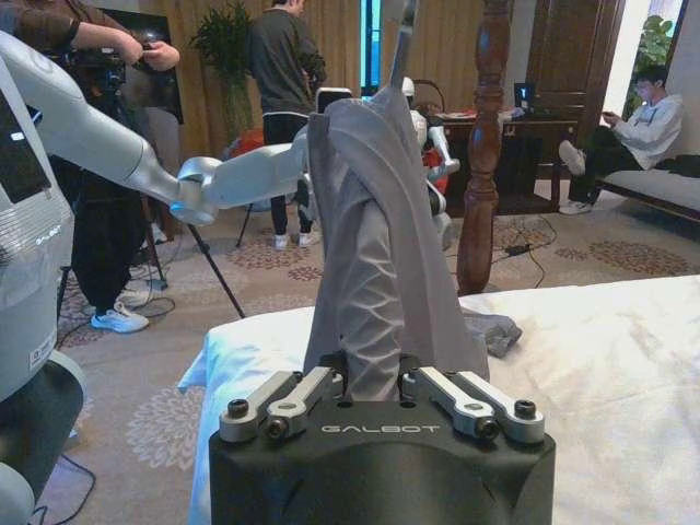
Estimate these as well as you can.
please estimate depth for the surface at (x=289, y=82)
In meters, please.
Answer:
2.614
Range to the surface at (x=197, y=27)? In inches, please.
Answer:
172.2
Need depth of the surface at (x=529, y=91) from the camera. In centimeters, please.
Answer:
356.7
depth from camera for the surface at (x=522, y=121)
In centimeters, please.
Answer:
345.0
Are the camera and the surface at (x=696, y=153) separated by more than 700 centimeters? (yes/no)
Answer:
No.
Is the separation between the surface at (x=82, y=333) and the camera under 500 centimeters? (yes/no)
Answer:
Yes.
